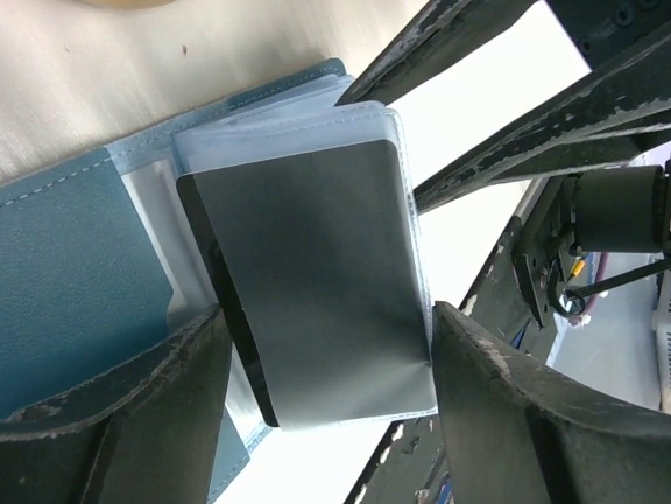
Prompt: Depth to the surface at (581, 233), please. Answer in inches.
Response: 14.4 in.

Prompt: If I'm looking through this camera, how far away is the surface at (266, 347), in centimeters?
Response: 13.7 cm.

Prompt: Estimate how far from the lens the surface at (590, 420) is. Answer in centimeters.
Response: 6.4 cm.

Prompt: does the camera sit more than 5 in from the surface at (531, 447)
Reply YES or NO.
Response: NO.

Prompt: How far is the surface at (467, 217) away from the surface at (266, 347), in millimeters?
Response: 173 mm.

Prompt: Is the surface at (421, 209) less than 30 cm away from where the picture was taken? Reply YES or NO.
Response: YES.

